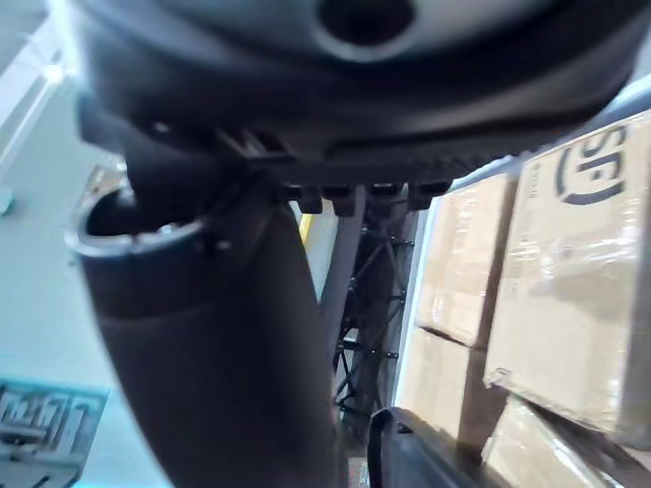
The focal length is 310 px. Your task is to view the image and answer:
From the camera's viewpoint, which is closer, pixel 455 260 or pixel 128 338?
pixel 128 338

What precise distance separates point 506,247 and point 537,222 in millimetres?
44

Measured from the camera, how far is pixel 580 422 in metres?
0.22

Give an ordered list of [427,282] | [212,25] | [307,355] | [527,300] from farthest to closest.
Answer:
[427,282], [527,300], [307,355], [212,25]

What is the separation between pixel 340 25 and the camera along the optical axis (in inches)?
1.62

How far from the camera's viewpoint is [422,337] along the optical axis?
422 mm

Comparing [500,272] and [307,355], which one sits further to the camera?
[500,272]

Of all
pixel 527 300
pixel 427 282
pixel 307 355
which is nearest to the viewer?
pixel 307 355

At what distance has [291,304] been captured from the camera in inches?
2.48

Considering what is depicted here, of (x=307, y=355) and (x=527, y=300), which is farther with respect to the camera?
(x=527, y=300)

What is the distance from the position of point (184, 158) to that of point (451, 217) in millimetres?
410

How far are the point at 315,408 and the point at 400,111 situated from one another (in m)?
0.06

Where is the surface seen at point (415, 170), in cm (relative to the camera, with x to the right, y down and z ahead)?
(1.7, -1.7, 6.4)

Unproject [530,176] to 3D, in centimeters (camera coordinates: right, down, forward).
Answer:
(20.4, -7.6, 31.7)

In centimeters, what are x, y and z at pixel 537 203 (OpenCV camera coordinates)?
(20.1, -4.5, 30.2)

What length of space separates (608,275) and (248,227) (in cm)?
27.9

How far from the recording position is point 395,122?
0.05 m

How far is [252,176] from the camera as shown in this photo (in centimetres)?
5.9

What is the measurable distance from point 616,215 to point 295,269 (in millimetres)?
280

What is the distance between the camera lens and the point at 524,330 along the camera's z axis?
0.28 metres

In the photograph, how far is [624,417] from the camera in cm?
19.8

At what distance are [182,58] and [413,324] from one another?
453mm

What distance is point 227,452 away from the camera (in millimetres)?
60
